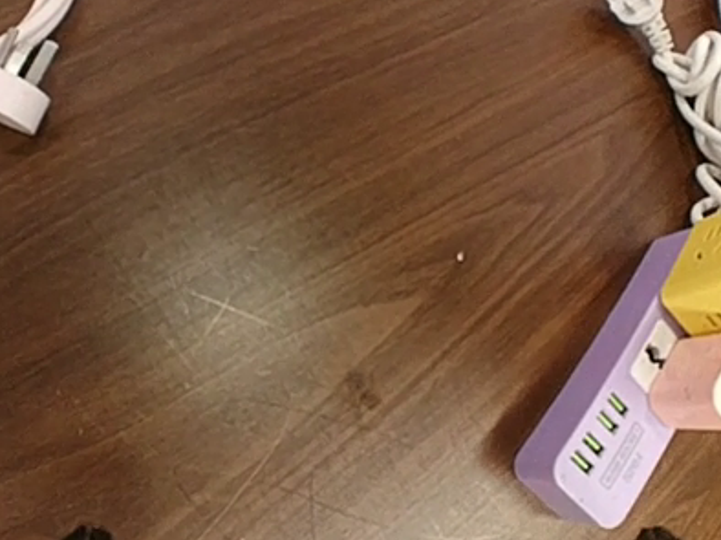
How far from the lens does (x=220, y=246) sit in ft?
0.798

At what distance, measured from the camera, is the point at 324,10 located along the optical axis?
280 millimetres

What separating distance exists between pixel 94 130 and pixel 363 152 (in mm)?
118

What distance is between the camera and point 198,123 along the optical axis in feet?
0.823

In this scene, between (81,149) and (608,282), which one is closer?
(81,149)

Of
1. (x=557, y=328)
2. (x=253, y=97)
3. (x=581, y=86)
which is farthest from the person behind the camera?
(x=581, y=86)

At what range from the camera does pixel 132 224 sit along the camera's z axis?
0.234 m

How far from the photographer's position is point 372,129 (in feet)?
0.902

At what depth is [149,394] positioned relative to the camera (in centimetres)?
22.3

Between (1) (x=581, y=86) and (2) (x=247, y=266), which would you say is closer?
(2) (x=247, y=266)

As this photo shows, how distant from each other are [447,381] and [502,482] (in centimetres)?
5.3

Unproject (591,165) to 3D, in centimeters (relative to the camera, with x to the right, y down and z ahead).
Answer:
(12.4, -5.5, 31.1)

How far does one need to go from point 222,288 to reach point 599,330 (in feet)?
0.597

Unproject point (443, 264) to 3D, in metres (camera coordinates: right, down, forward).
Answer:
(0.037, -0.002, 0.271)

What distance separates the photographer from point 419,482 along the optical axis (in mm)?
248

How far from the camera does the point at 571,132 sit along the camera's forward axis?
311mm

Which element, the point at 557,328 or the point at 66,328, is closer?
the point at 66,328

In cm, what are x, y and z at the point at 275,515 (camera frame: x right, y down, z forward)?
(-3.3, 9.6, 22.7)

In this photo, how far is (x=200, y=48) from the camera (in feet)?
0.846

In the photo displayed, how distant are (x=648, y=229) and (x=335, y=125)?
0.181 meters

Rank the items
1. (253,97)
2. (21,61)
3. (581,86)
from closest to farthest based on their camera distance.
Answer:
(21,61) → (253,97) → (581,86)

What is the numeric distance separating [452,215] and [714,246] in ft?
0.407

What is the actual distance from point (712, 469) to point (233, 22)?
1.131 ft
